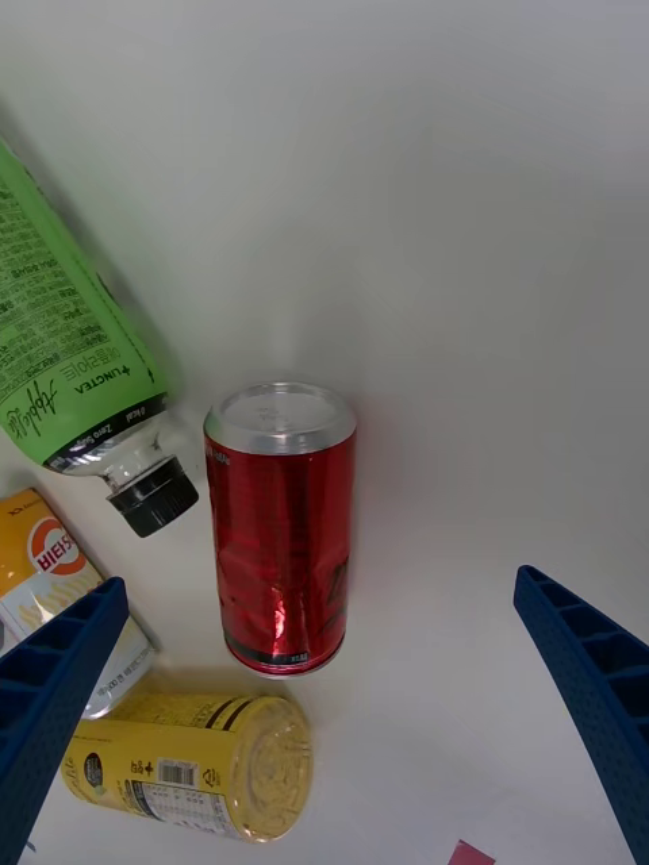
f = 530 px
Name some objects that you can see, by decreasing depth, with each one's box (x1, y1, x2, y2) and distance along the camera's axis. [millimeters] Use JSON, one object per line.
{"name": "orange and white can", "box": [0, 489, 154, 719], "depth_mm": 289}
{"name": "yellow plastic bottle", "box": [61, 693, 312, 842], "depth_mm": 247}
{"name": "green plastic bottle", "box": [0, 142, 197, 537], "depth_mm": 187}
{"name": "red soda can", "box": [206, 382, 356, 677], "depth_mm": 160}

